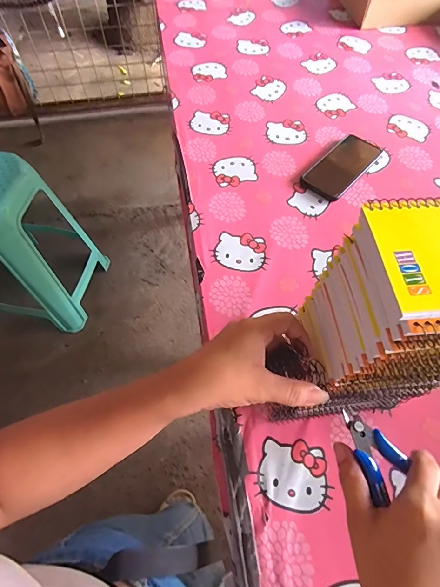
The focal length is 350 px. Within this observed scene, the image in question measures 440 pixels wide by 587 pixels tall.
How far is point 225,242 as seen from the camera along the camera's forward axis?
571 mm

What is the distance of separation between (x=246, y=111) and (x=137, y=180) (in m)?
0.927

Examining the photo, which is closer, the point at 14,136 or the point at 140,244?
the point at 14,136

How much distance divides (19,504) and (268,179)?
0.578 metres

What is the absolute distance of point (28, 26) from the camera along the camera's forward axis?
3.501 ft

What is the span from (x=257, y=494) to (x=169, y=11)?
3.676ft

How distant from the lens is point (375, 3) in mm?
864

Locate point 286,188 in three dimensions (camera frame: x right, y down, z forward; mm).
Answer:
(119, -189, 633)

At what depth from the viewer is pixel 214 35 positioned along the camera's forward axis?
89.7 cm

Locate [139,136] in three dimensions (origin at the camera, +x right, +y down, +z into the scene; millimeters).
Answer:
(-309, -603, 1351)

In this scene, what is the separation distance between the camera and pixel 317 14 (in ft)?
3.079

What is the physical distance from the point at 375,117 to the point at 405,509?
0.736 meters

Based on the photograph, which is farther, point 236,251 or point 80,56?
point 80,56

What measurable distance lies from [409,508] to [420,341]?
121 millimetres

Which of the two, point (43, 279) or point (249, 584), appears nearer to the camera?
point (249, 584)

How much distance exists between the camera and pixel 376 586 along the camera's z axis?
0.231 m

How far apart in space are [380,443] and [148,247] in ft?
4.725

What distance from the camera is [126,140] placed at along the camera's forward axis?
4.431 feet

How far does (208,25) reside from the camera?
2.994ft

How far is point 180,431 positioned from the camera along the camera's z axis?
3.996 feet

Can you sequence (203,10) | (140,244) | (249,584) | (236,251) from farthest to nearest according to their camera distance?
(140,244), (203,10), (236,251), (249,584)

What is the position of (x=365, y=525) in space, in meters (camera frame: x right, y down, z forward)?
(0.103, 0.165, 0.251)

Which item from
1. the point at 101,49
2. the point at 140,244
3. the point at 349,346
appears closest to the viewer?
the point at 349,346
